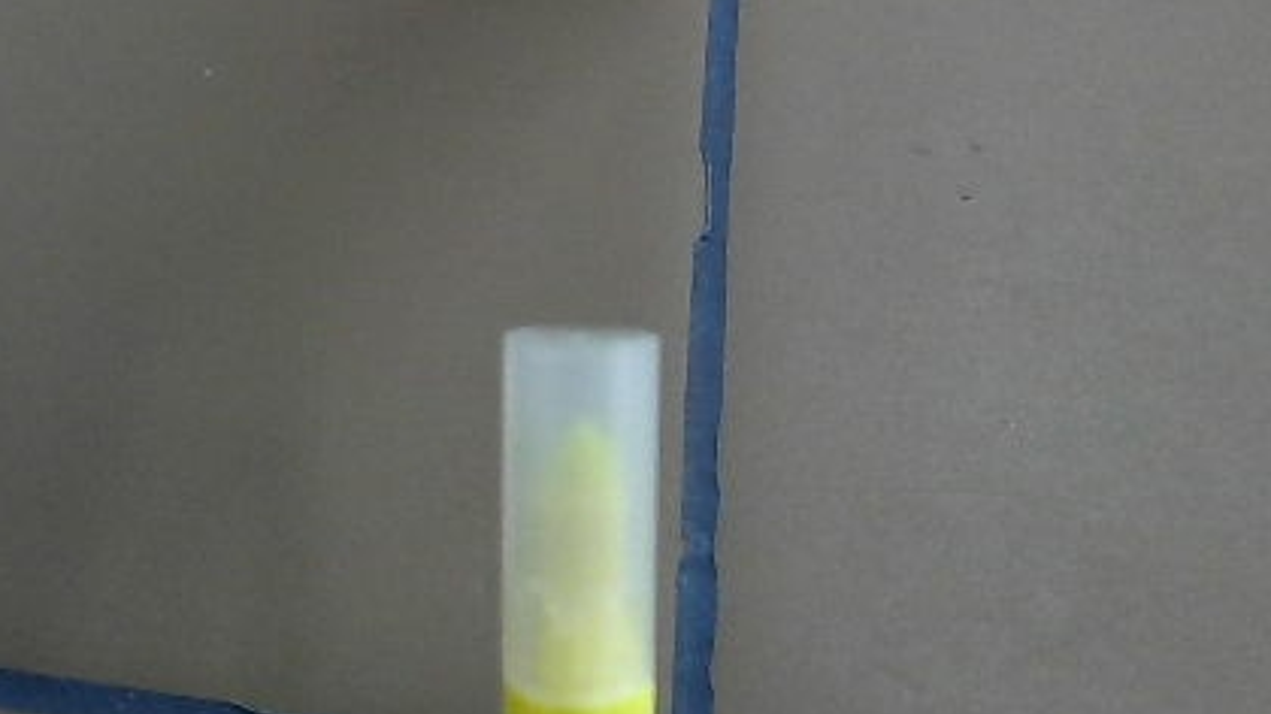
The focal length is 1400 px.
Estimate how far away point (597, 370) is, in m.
0.12
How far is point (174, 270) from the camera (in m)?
0.42
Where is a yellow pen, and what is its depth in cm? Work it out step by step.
Position in the image: (579, 385)
Opposite edges: (503, 667), (652, 667)
Apparent size = 652 - 503 = 149 px
Real size ~ 1.3 cm
Distance = focal length * real size / apparent size = 1400 * 1.3 / 149 = 12.2 cm
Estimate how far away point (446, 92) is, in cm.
45.8
